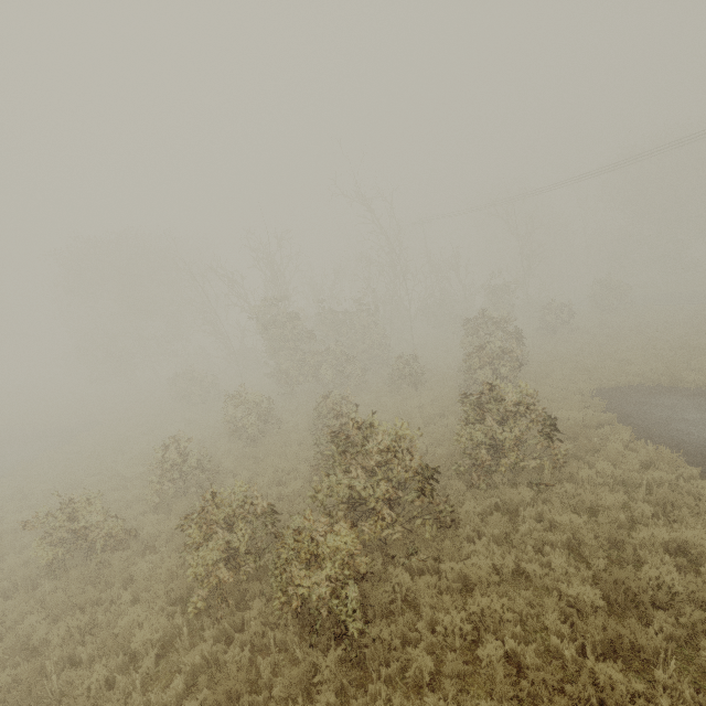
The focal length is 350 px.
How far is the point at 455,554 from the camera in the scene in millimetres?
7293

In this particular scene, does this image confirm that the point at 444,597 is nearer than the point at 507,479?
Yes

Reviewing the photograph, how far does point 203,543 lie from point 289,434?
26.5 ft

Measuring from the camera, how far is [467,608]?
236 inches

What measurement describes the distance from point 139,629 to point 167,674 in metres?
1.16

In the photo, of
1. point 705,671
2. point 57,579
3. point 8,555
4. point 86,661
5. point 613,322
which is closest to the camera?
point 705,671

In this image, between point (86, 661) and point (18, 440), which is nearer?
point (86, 661)

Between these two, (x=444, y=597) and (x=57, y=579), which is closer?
(x=444, y=597)

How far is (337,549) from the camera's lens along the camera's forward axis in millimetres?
6363

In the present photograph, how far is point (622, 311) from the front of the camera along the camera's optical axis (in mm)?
28750

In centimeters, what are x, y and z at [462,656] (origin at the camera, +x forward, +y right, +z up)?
(564, 175, -486)

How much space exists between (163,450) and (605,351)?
22241 millimetres

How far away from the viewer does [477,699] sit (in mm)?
5113

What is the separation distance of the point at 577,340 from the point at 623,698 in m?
21.2

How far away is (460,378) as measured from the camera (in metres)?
19.0

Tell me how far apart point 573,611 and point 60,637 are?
9561 millimetres

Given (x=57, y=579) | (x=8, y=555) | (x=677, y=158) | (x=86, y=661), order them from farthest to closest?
(x=677, y=158) > (x=8, y=555) > (x=57, y=579) > (x=86, y=661)

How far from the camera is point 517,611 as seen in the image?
241 inches

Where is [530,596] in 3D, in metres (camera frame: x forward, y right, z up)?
(6.07, 3.04, -4.18)

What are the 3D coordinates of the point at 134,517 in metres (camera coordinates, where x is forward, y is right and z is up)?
(11.57, -7.18, -5.41)
